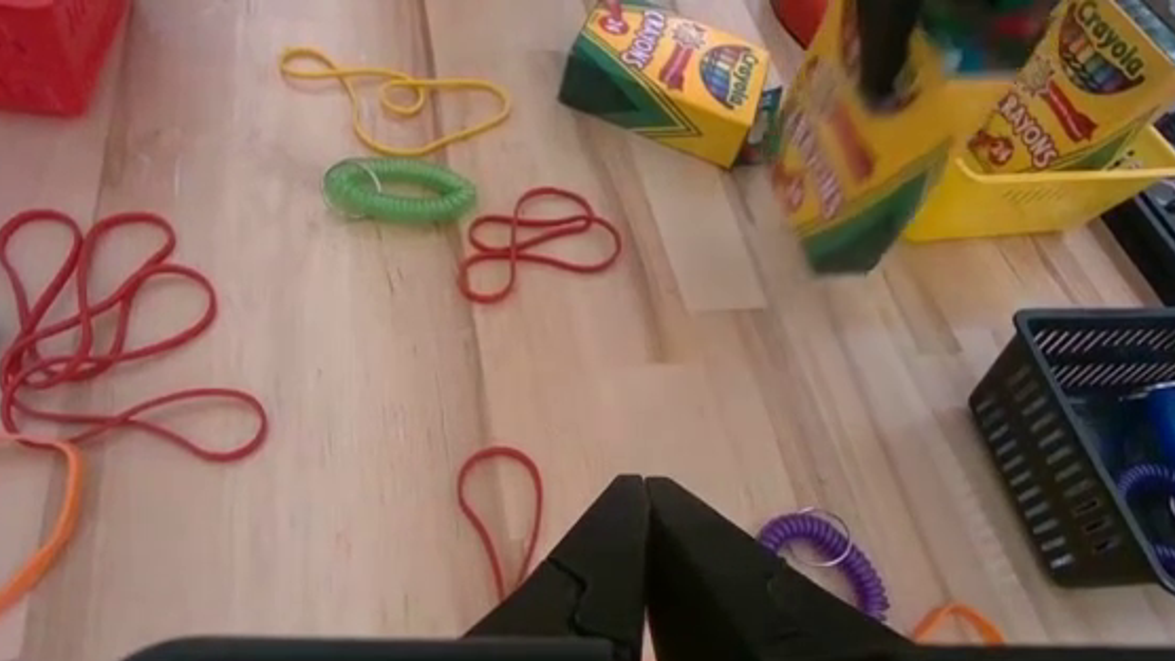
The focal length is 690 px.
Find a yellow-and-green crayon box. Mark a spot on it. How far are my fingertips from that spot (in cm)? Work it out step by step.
Where the fingertips would meet: pixel (655, 502), depth: about 10.9 cm
Yellow-and-green crayon box: pixel (666, 74), depth: about 34.0 cm
Forward = object depth - fingertip depth = 34.0 - 10.9 = 23.1 cm
Right of the fingertips: about 2.8 cm
Down from the fingertips: about -17.4 cm
Total distance = sqrt(forward^2 + right^2 + down^2) = sqrt(23.1^2 + 2.8^2 + (-17.4)^2) = 29.1 cm
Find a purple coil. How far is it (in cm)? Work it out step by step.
Position in the image: (802, 526)
Opposite edges: (773, 519), (886, 594)
Apparent size = sqrt((886 - 773)^2 + (594 - 519)^2) = 136 px
Real size: about 4.9 cm
Distance from the camera = focal length * real size / apparent size = 690 * 4.9 / 136 = 24.9 cm
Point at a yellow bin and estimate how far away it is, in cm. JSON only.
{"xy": [1042, 201], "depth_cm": 34.5}
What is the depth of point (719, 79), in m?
0.347
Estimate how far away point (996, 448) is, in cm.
29.2
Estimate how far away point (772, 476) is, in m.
0.270
